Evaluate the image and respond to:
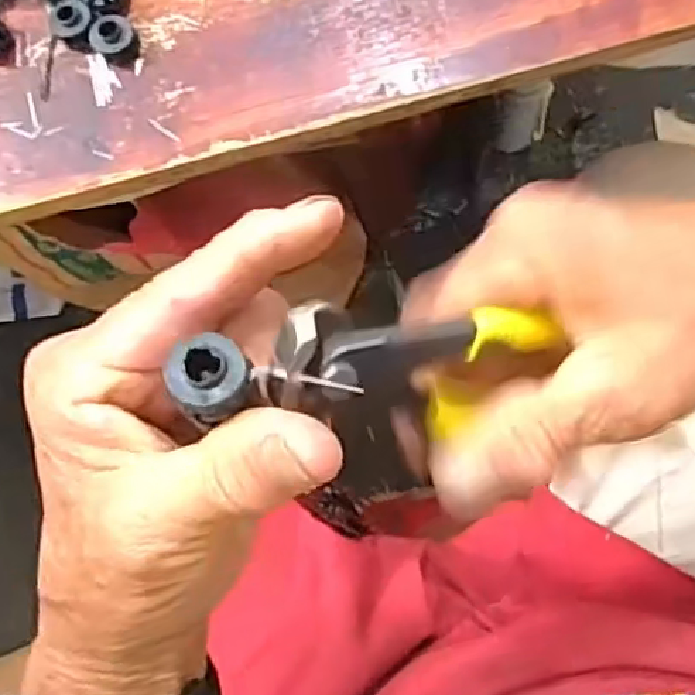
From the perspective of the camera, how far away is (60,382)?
21.6 centimetres

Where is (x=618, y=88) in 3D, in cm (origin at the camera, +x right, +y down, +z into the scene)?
(37.7, -35.9, 104.2)

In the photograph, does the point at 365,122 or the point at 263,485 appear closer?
the point at 263,485

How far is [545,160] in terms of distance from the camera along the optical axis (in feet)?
3.528

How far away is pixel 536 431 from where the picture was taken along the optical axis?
0.206 metres

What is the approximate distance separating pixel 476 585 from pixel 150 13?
39.5cm

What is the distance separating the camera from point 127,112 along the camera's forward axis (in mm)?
361

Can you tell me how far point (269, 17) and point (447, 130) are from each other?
704mm

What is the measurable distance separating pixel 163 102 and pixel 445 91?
0.125 m

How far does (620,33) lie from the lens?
1.086 feet

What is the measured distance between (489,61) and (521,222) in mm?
162

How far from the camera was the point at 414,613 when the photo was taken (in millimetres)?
461

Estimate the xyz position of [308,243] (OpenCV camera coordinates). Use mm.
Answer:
(-8, -26, 200)

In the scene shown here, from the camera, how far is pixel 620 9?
1.091 feet

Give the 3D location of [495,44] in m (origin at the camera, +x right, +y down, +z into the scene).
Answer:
(0.067, -0.135, 0.341)

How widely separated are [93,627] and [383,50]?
0.827 feet

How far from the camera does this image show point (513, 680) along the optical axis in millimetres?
362

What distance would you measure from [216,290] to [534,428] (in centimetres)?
9.0

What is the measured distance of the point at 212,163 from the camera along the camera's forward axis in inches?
14.24
